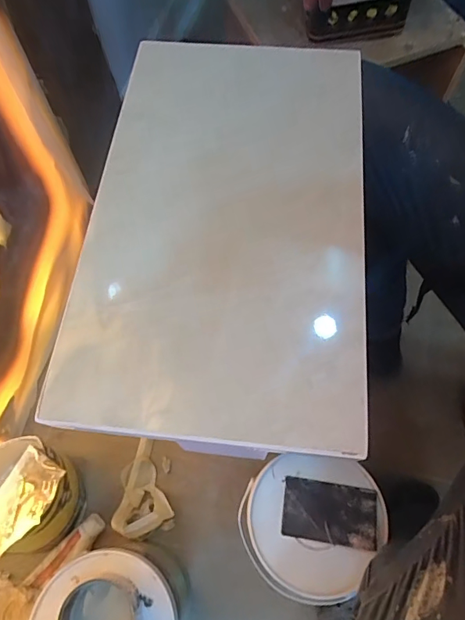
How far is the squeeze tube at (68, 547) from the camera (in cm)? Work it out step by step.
Edge pixels: (30, 588), (103, 520)
Physical span ~ 16.2 cm
Span in pixels = sqrt((103 - 30)**2 + (588 - 520)**2) = 100 px
Focal length ~ 440 px
Distance from the camera = focal length * physical span / span in pixels = 440 * 16.2 / 100 = 71.3 cm
